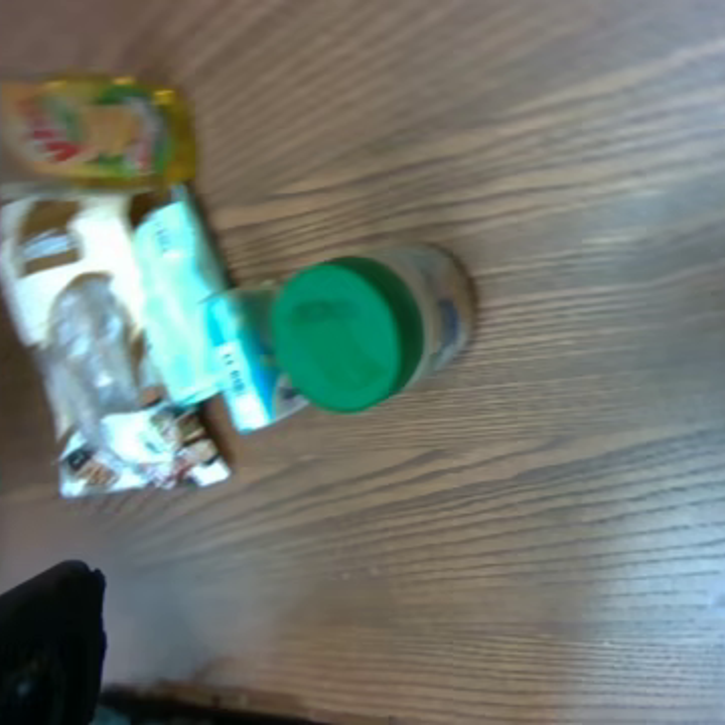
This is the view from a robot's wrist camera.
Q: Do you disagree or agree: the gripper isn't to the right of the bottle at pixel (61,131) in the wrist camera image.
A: disagree
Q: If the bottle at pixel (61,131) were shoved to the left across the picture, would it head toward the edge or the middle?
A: the edge
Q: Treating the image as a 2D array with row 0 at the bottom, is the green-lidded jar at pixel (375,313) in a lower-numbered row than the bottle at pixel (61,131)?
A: yes
